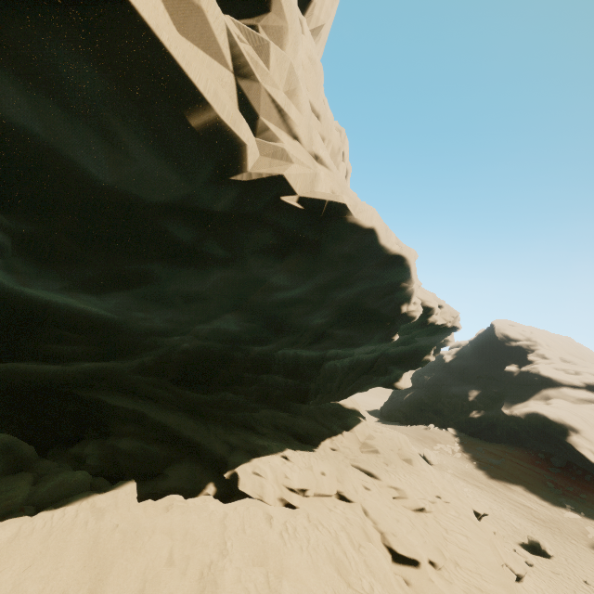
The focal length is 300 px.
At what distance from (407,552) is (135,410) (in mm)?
10636

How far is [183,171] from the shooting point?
4.24m

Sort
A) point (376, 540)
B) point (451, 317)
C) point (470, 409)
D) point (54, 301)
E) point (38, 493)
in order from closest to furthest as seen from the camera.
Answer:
point (38, 493), point (54, 301), point (376, 540), point (451, 317), point (470, 409)

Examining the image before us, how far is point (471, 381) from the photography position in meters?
50.6

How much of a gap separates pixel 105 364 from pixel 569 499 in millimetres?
39313

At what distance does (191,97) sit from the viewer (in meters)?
3.50

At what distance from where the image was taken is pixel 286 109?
5172 millimetres

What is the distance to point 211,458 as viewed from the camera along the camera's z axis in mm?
11531

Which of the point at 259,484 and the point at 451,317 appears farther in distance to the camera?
the point at 451,317

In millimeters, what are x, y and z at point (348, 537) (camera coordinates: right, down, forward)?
(1087, 5081, 6266)

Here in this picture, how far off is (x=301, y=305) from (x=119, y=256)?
448 centimetres

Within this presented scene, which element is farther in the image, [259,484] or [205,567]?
[259,484]

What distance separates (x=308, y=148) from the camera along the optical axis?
5.87 meters

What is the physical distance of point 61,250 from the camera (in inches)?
180

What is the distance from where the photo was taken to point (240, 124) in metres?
4.22

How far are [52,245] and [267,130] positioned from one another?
3.86 m

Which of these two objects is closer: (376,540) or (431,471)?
(376,540)

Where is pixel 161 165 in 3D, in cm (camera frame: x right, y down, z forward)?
(-190, -183, 414)

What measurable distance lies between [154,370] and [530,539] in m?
27.5

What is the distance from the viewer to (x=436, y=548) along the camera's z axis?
916 centimetres

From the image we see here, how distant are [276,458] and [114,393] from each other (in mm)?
7414

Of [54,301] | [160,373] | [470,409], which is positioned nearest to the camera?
[54,301]

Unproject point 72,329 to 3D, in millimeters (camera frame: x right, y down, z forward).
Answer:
(-5466, 781, 7242)
